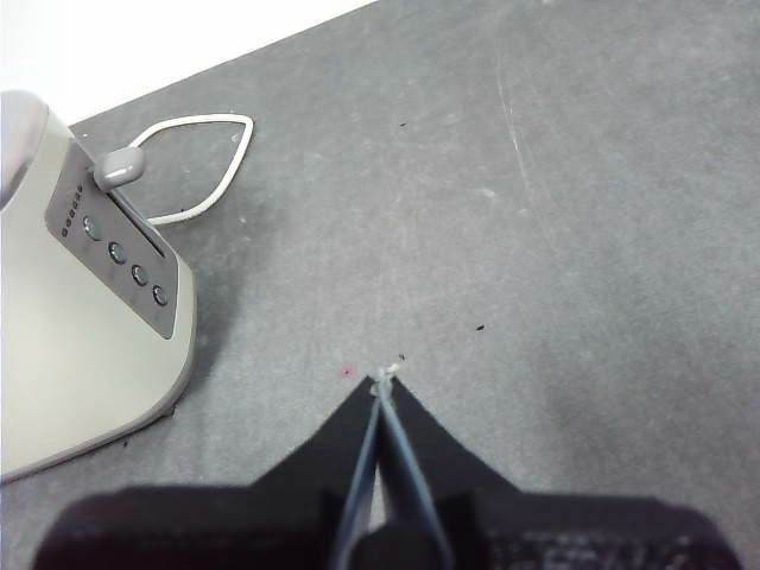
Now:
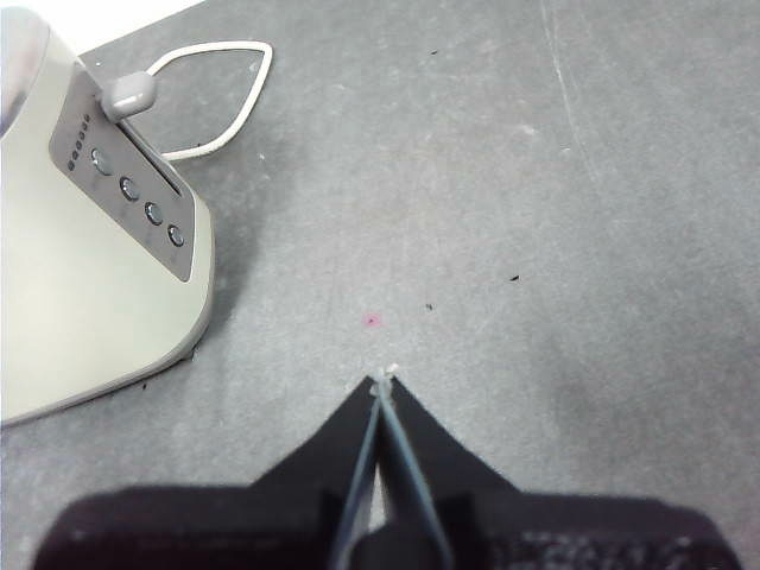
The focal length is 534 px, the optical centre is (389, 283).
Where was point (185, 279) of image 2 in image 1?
[168, 337]
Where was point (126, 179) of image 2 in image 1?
[115, 244]
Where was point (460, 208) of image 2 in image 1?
[428, 264]
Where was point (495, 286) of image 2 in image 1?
[463, 336]
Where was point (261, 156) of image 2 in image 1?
[242, 219]
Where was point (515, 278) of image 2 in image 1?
[481, 328]
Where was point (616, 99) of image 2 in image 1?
[566, 164]
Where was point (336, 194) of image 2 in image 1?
[313, 253]
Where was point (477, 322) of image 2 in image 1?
[447, 370]
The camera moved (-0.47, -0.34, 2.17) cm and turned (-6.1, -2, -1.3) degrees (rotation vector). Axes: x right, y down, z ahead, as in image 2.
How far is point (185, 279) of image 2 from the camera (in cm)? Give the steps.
In image 1: (168, 337)
Lens distortion: small
With the camera's turn undone = (168, 337) rotated by (6.1, 2, 1.3) degrees = (190, 275)
Parallax in x = 190 − 185 = 5 px, too small to triangulate
Estimated depth ≈ 32.3 cm
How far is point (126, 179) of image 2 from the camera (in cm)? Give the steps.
In image 1: (115, 244)
Lens distortion: small
With the camera's turn undone = (115, 244) rotated by (6.1, 2, 1.3) degrees = (136, 181)
Parallax in x = 136 − 126 = 10 px
Pixels from centre = 136 − 389 = -253 px
Depth = (focal length × move right − pixels from centre × move ahead) ÷ parallax = (534 × (-0.47) − (-253) × 2.17) ÷ 10 = (-250.98 − (-549.01)) ÷ 10 = 298.03 ÷ 10 = 29.8 cm
